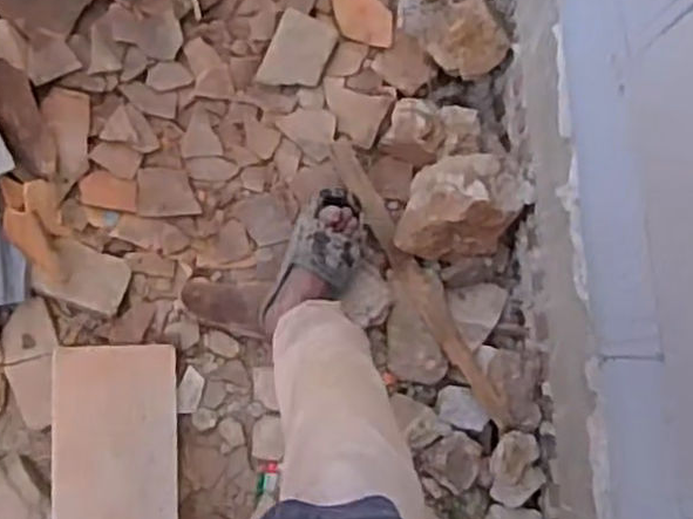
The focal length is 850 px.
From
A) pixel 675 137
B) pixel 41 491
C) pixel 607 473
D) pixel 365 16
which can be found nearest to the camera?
pixel 675 137

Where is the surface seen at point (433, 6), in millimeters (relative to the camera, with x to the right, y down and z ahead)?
(166, -486, 1639)

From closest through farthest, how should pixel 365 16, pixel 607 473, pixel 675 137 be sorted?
pixel 675 137
pixel 607 473
pixel 365 16

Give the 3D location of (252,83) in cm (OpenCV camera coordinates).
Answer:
(-17.2, -32.3, 155.5)

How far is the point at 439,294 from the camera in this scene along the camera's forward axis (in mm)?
1552

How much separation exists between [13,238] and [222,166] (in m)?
0.388

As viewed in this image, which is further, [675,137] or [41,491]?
[41,491]

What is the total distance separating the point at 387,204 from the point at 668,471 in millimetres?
729

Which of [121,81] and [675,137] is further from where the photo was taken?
[121,81]

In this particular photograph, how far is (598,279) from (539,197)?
271 millimetres

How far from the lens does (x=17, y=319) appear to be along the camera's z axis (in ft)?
4.800

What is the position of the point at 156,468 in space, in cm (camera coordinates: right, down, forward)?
(-31.7, 34.9, 141.7)

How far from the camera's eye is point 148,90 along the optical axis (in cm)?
153.5

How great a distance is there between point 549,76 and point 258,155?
1.729 ft

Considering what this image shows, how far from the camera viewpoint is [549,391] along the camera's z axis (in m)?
1.473

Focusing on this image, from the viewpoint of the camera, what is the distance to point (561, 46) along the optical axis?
52.48 inches

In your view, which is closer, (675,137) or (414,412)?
(675,137)

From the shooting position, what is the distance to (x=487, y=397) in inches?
58.84

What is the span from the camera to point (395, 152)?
1.645 meters

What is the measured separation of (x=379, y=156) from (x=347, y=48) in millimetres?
216

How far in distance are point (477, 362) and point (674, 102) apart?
63.2cm

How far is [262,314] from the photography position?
58.29 inches

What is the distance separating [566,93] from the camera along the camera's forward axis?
4.330ft
